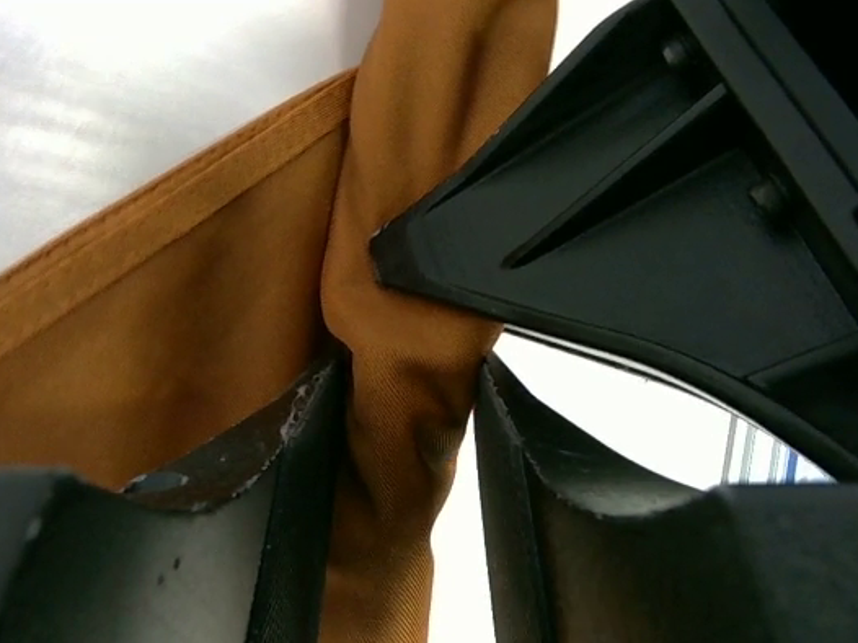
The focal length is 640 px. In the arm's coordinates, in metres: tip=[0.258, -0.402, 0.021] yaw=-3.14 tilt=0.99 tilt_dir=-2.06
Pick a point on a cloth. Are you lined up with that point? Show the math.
Cloth: at (144, 333)
Spot straight below the gripper: (401, 360)
Gap right in the image: about -0.055 m
Gap up in the image: about 0.010 m
Image right, in the arm's axes = (cos(yaw), sin(yaw)) = (cos(-3.14), sin(-3.14)) = (-1.000, -0.002)
Image up, in the arm's axes = (-sin(yaw), cos(yaw)) = (0.002, -1.000)
Move = gap right * image right + gap up * image up = -0.055 * (-1.000, -0.002) + 0.010 * (0.002, -1.000) = (0.055, -0.010) m
Goal = tip + move = (0.258, -0.402) + (0.055, -0.010) = (0.313, -0.412) m
Length of the move = sqrt(0.055^2 + (-0.010)^2) = 0.056 m
Lined up (within 0.02 m)? 0.056 >= 0.02, so no
